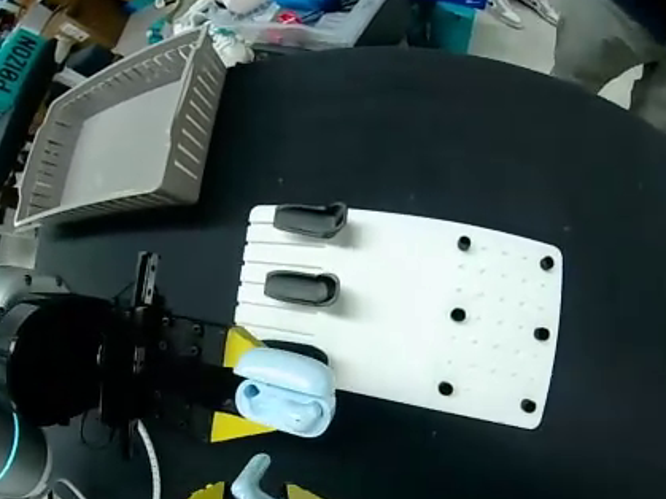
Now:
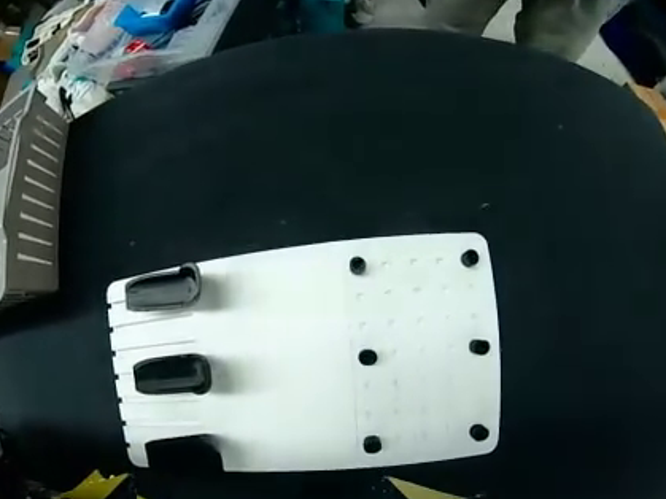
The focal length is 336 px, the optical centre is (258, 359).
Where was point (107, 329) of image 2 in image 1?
[242, 242]
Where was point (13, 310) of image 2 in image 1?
[143, 212]
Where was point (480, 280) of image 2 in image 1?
[551, 283]
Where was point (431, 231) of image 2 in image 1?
[523, 235]
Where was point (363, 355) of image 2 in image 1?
[454, 312]
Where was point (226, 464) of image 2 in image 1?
hidden
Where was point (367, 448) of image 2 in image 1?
[442, 392]
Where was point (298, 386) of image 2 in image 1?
[398, 325]
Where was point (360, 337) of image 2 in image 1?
[455, 299]
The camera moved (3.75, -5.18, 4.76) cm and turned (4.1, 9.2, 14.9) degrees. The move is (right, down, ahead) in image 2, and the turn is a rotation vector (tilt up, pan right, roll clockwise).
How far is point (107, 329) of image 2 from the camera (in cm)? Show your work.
Match in image 1: (242, 242)
Lens distortion: too large to triangulate
Depth by eye ≈ 27.5 cm
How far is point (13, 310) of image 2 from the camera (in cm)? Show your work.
Match in image 1: (143, 212)
Lens distortion: too large to triangulate
Depth by eye ≈ 31.1 cm
